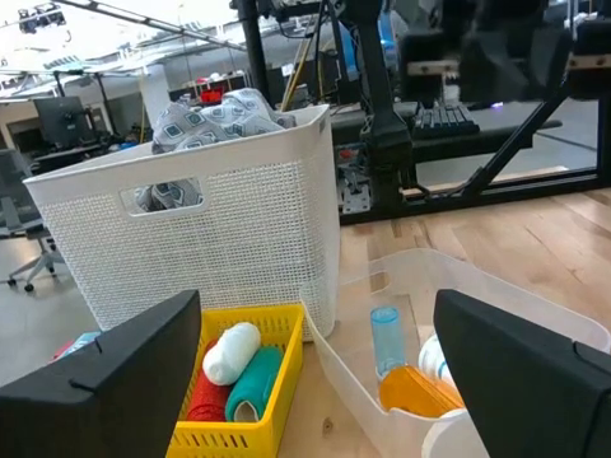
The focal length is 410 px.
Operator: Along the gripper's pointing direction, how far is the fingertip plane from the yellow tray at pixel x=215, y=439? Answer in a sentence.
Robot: Ignoring sideways offset, the yellow tray at pixel x=215, y=439 is ahead of the fingertips along the approach axis by 11.6 centimetres.
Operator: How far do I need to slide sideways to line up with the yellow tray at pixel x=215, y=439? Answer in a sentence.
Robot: Centering the tool tip on the yellow tray at pixel x=215, y=439 calls for a sideways translation of 5.6 centimetres left.
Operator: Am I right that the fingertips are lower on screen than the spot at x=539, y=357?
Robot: No.
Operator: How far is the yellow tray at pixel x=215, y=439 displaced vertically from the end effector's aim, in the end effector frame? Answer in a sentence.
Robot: In the end effector frame, the vertical misalignment between the approach axis and the yellow tray at pixel x=215, y=439 is 17.1 centimetres down.
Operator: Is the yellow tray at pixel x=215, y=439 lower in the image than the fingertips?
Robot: Yes.
